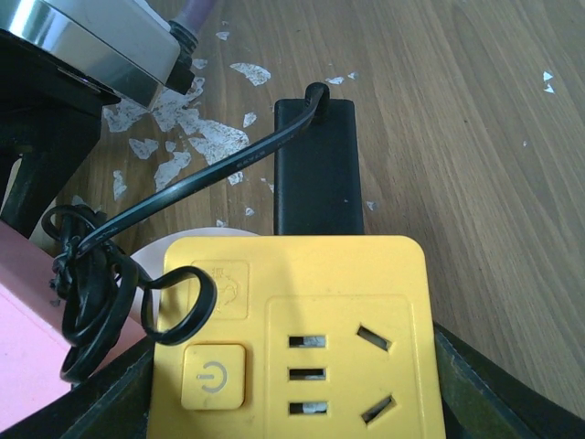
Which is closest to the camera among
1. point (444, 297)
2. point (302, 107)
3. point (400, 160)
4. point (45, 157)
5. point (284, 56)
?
point (302, 107)

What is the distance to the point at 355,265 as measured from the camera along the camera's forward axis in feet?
0.256

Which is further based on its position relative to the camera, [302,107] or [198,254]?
[302,107]

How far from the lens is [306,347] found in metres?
0.073

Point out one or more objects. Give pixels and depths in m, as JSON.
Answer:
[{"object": "black plug block", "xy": [315, 165], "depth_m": 0.104}, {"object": "yellow socket cube", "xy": [366, 274], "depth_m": 0.078}]

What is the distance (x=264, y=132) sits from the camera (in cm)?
20.3

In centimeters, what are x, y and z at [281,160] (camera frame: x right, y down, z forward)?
(-0.4, -1.8, 10.5)

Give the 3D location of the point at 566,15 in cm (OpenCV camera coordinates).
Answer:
(17.4, -13.2, 22.7)

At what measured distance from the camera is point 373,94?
0.688 ft

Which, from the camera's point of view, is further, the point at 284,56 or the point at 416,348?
the point at 284,56

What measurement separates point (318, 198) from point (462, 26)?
20.2 cm

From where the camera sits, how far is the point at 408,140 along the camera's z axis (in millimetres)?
197

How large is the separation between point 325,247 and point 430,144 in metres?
0.142

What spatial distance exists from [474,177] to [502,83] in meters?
0.069

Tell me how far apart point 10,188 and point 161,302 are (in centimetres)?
11.8

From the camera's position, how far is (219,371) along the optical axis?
0.070 m

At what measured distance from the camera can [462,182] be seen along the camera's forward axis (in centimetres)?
18.5

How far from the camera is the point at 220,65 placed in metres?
0.224
